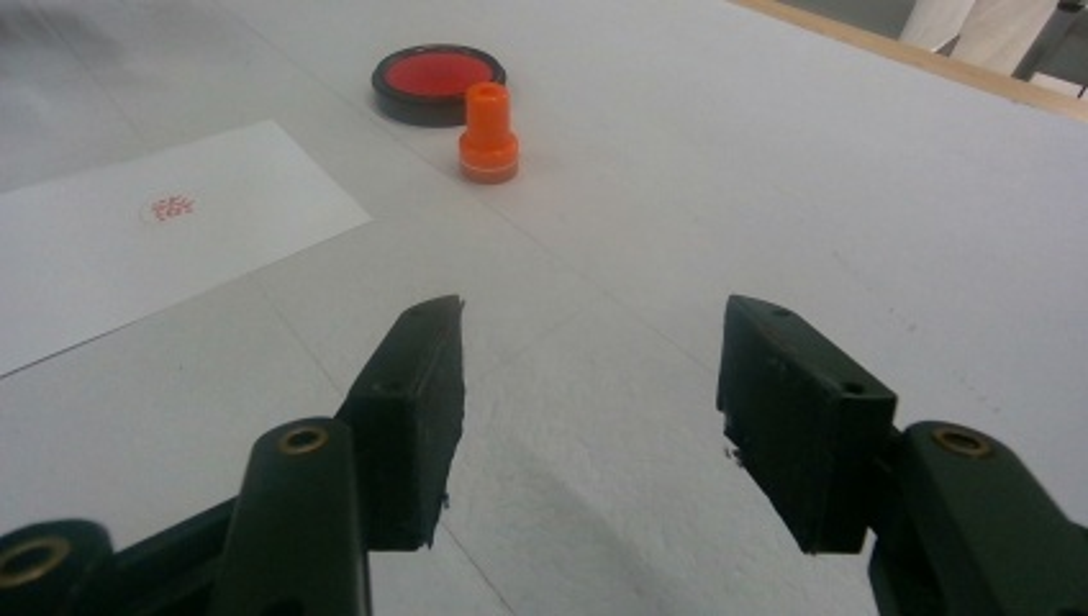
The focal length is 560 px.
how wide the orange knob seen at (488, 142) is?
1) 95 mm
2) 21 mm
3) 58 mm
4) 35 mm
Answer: 2) 21 mm
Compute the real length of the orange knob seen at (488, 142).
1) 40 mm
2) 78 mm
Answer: 1) 40 mm
